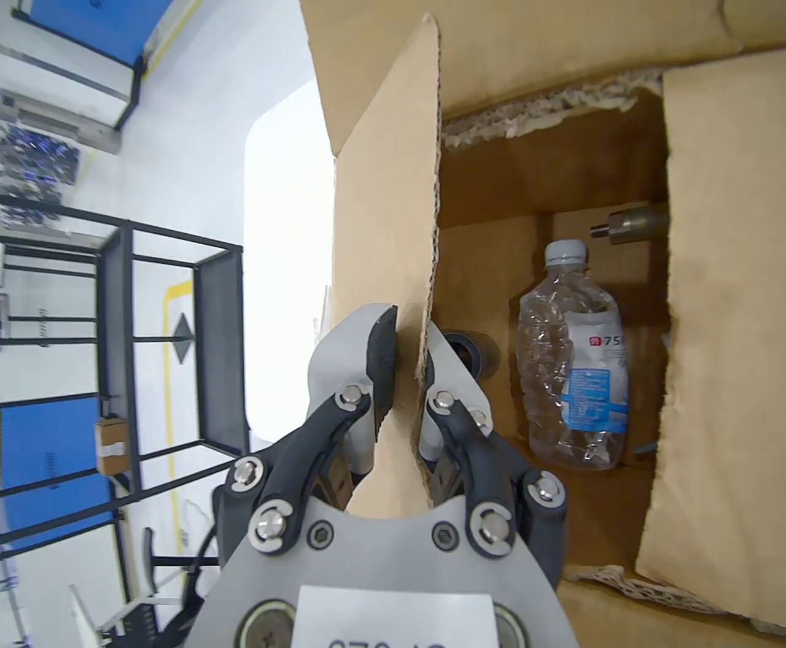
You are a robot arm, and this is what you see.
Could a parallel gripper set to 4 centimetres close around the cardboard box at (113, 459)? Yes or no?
no
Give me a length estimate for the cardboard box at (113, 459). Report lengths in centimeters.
Best guess, 16.4 centimetres.
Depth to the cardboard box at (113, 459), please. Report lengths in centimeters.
The cardboard box at (113, 459) sits about 80.4 centimetres away.
